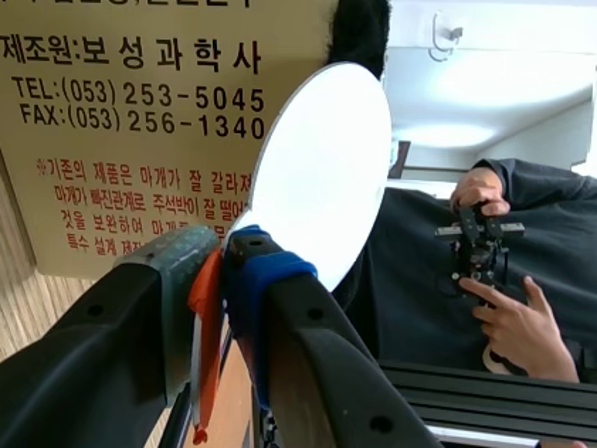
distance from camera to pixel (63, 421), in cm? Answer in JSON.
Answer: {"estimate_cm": 6.6}
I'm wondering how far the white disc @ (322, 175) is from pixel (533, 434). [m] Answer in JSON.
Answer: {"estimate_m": 0.743}
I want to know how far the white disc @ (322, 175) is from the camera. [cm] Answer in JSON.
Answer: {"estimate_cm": 15.1}
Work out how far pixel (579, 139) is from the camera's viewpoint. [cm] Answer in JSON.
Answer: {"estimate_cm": 250.9}
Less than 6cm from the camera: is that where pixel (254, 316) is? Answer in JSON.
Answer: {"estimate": false}
